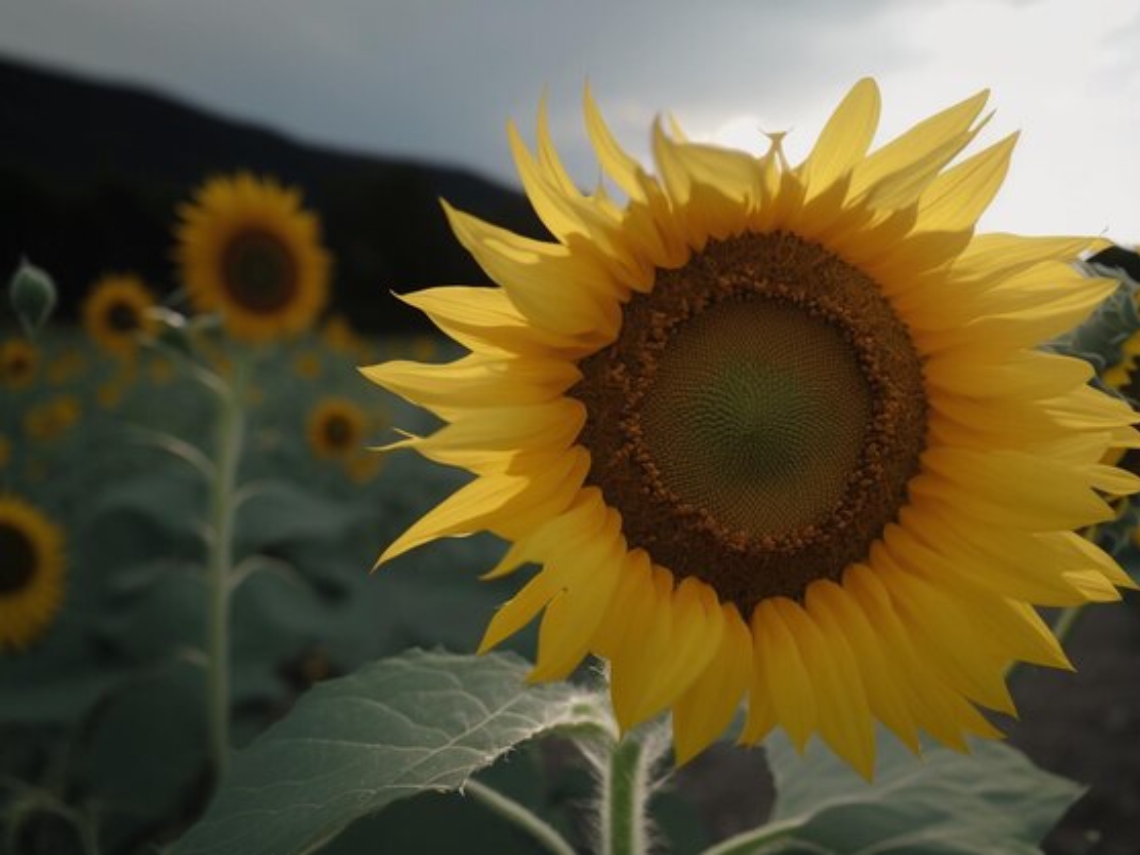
Across, is the green center disc at (755, 417) bigger than 7.3 cm? (yes/no)
Yes
will need to grip the sunflower at (780, 431), how wide is it
(in centimeters) A rough figure will do.
22 cm
How far does the camera sit from the sunflower at (780, 431), in centimeters? A rough figure will do.
50 cm
Checking: how far is the green center disc at (755, 417) from my camera right now, in centimeters? A rough figure will do.
49 cm
